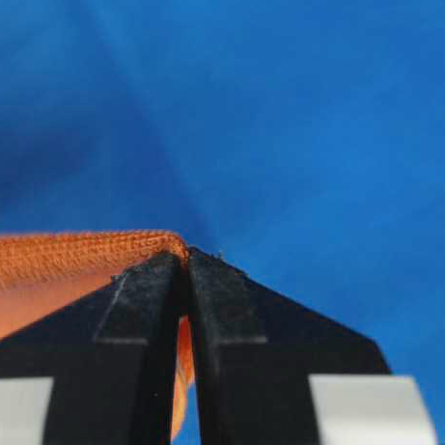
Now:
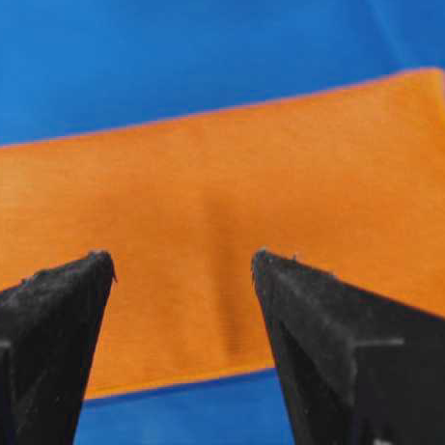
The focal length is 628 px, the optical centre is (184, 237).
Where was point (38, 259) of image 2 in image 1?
out of view
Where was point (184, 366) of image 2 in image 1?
out of view
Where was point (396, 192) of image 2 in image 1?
hidden
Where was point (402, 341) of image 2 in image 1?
on the gripper
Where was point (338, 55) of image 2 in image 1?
[66, 114]
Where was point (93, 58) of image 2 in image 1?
out of view
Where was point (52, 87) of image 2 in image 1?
out of view
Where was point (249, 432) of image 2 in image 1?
out of view
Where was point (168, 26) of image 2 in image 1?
out of view
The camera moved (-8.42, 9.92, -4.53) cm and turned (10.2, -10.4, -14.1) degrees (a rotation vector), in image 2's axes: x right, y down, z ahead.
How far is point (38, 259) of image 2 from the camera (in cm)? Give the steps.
In image 1: out of view, so can't triangulate
Estimated depth ≈ 33.2 cm
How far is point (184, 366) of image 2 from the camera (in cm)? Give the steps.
In image 1: out of view, so can't triangulate
Estimated depth ≈ 30.4 cm
